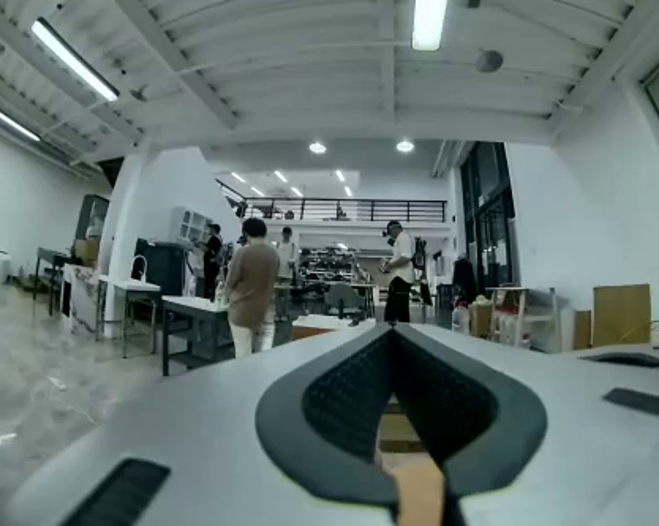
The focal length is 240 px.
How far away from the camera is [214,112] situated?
2276 millimetres

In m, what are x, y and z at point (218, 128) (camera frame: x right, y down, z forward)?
(-1.430, -1.542, 2.637)

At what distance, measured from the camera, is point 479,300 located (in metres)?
3.02

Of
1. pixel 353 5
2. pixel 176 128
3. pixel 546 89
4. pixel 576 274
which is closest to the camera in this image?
pixel 353 5

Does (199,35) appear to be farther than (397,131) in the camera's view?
No

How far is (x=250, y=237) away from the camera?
217.6 centimetres

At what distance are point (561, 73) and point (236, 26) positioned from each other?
2861 mm

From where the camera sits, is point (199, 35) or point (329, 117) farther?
point (329, 117)

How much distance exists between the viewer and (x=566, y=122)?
1.40 m

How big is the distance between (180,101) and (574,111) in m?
4.37

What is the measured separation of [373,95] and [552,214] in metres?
2.50

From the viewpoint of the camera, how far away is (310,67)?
1.72 m

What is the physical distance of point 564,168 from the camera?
1.64 m

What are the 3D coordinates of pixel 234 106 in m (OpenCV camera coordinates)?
(-1.189, -1.712, 2.418)

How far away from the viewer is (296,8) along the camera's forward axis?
3.741ft

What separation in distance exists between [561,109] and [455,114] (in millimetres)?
1217

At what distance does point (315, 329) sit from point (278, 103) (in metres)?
2.28

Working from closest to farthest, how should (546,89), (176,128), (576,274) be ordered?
(546,89) → (576,274) → (176,128)

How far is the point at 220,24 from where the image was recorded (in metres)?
1.31

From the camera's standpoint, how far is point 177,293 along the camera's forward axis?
10.720ft

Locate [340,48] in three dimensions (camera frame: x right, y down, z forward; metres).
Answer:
(-0.011, -1.679, 1.452)

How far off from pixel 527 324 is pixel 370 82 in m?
2.94
